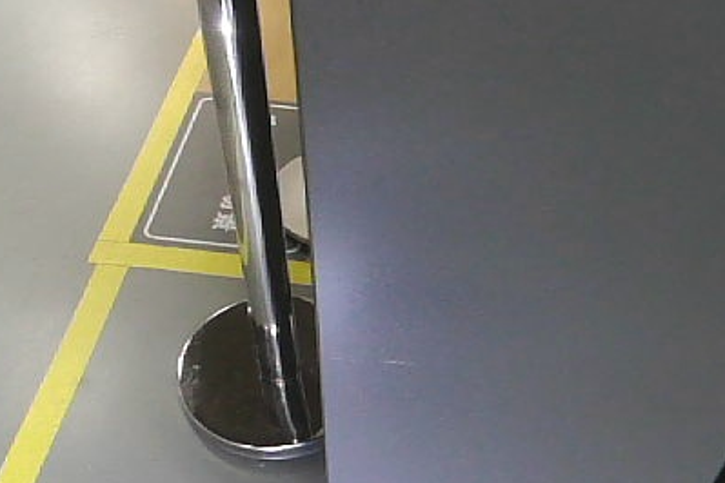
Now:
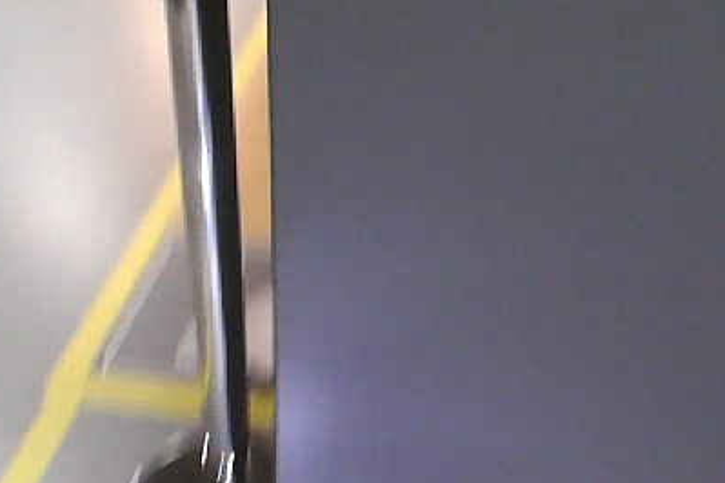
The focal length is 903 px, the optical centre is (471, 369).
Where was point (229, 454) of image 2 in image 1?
[272, 323]
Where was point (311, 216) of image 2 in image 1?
[338, 107]
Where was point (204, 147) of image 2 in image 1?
[226, 12]
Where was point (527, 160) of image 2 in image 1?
[550, 45]
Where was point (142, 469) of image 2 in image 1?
[192, 328]
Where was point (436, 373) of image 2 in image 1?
[466, 252]
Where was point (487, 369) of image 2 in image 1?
[515, 248]
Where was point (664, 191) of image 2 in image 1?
[688, 71]
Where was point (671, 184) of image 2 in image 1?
[696, 63]
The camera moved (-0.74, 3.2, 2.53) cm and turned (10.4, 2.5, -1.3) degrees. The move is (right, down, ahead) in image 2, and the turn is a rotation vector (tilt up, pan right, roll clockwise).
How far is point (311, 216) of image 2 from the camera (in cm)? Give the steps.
In image 1: (338, 107)
Lens distortion: small
With the camera's turn undone = (338, 107) rotated by (-10.4, -2.5, 1.3) degrees = (307, 273)
Disparity in y = 273 - 216 = 57 px
Pixels from centre = 273 - 369 = -96 px
Depth = (focal length × move down - pixels from centre × move ahead) / disparity = (903 × 3.2 - (-96) × 2.53) / 57 = (2889.6 - (-242.88)) / 57 = 3132.48 / 57 = 55.0 cm
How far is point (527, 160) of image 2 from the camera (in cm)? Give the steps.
In image 1: (550, 45)
Lens distortion: small
With the camera's turn undone = (550, 45) rotated by (-10.4, -2.5, 1.3) degrees = (513, 222)
Disparity in y = 222 - 160 = 62 px
Pixels from centre = 222 - 369 = -147 px
Depth = (focal length × move down - pixels from centre × move ahead) / disparity = (903 × 3.2 - (-147) × 2.53) / 62 = (2889.6 - (-371.91)) / 62 = 3261.51 / 62 = 52.6 cm
